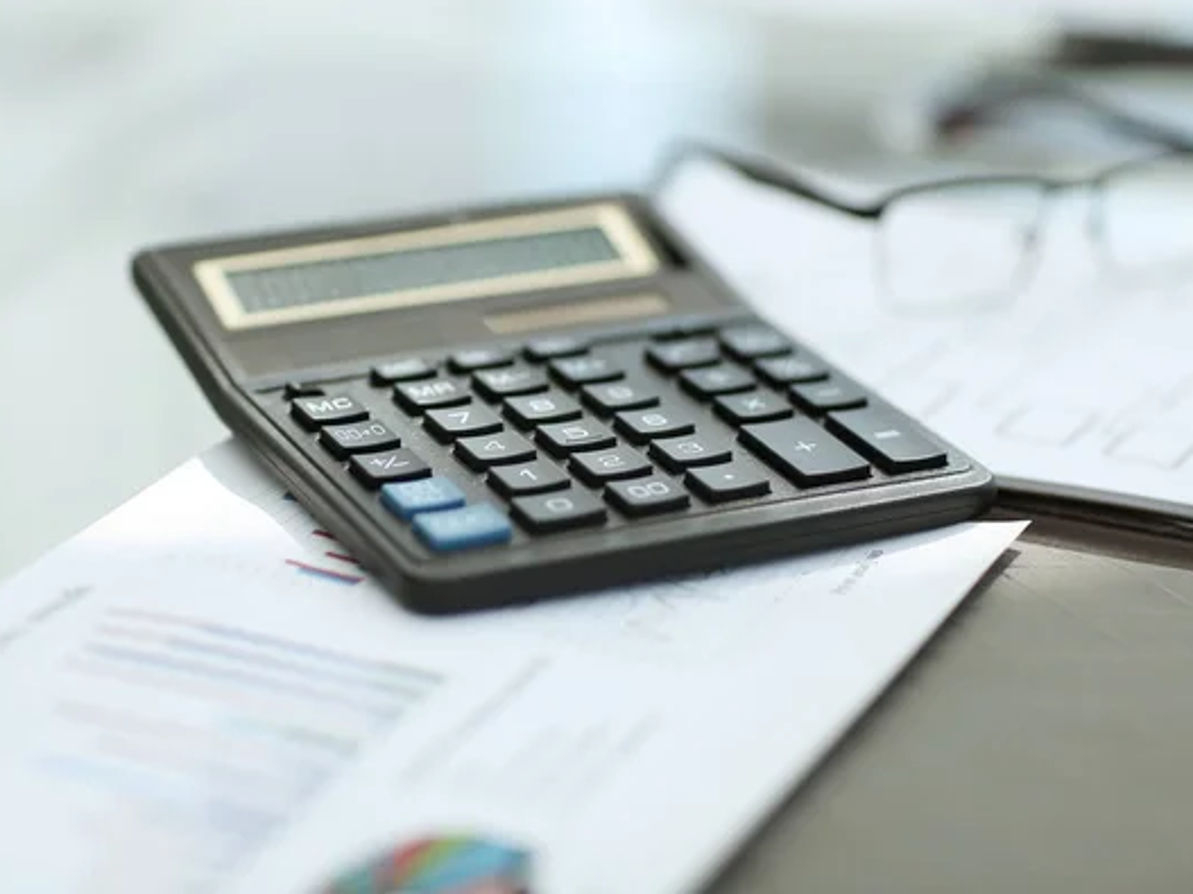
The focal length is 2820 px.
less depth (the number key at <558, 510> vs the eyeglass temple arm at <761, 175>): the number key
depth at the black calculator at <542, 399>: 75 centimetres
the calculator display screen distance from lens: 83 centimetres
distance from the plus key at <804, 451> to the eyeglass temple arm at <761, 175>: 24 centimetres
